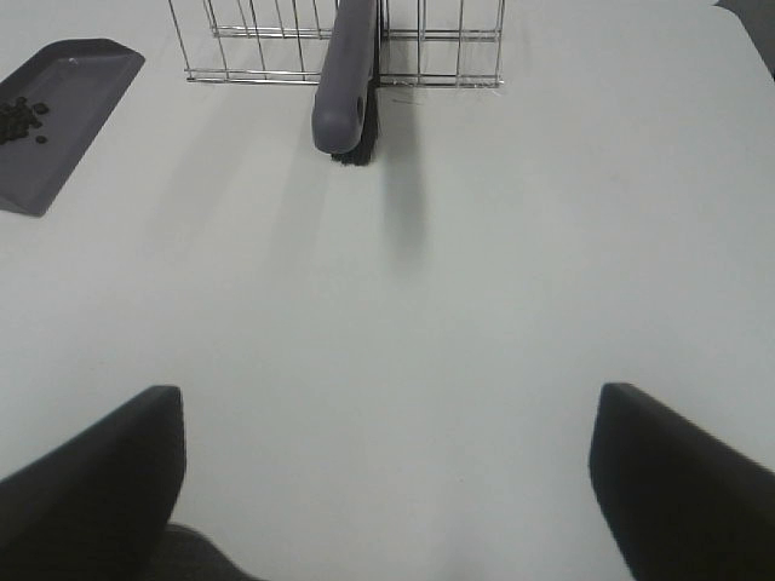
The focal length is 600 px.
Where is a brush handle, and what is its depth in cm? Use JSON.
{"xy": [340, 97], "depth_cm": 34.3}
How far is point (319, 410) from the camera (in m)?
0.366
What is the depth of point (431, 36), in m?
0.628
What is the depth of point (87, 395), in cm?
37.7
